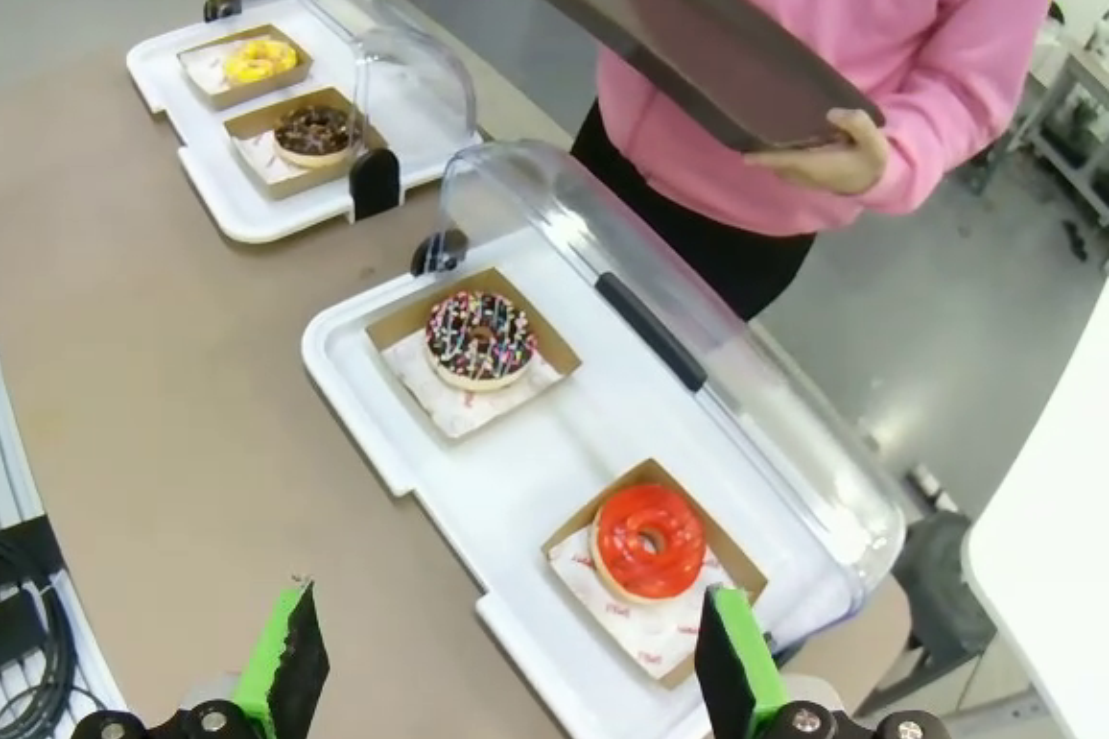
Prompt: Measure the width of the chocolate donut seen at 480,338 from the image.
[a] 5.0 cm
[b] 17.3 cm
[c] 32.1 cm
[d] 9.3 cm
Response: d

